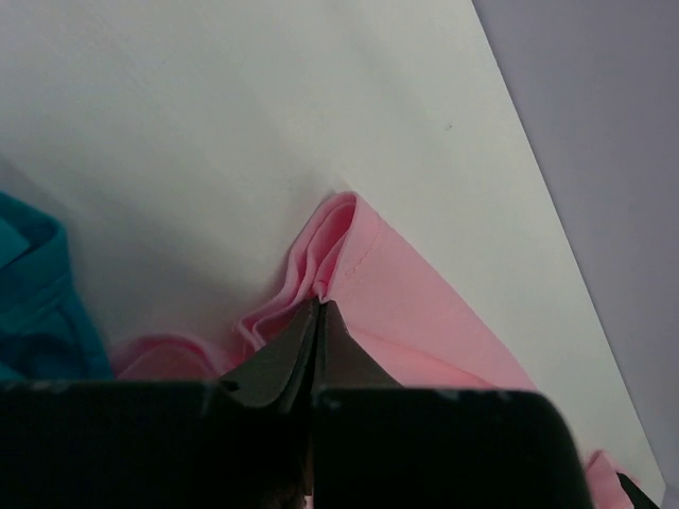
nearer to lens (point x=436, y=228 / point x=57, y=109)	Point x=57, y=109
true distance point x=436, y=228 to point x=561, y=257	15 centimeters
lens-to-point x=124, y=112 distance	11 centimeters
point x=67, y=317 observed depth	10 centimeters
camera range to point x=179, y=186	12 centimeters
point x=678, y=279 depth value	27 centimeters
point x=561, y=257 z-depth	30 centimeters
